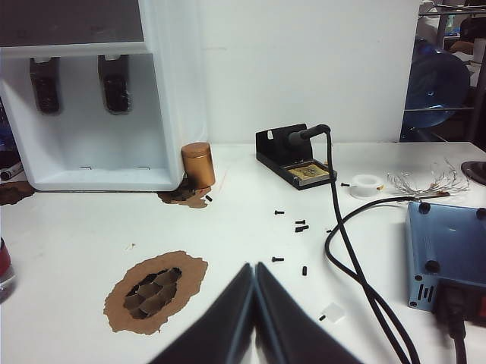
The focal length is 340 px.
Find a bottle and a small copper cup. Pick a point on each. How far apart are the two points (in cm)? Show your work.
Bottle: at (5, 268), depth ≈ 35.1 cm
Small copper cup: at (199, 164), depth ≈ 56.2 cm
Gap across the image ≈ 20.3 cm
Depth gap = 56.2 − 35.1 = 21.1 cm
Straight-line distance = √(gap across the image² + depth gap²) = √(20.3² + 21.1²) = 29.3 cm
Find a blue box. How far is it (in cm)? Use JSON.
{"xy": [448, 254], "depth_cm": 33.7}
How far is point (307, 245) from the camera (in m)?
0.42
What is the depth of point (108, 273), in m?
0.39
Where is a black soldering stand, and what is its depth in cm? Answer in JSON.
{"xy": [293, 158], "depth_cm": 61.6}
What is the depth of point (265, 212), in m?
0.49
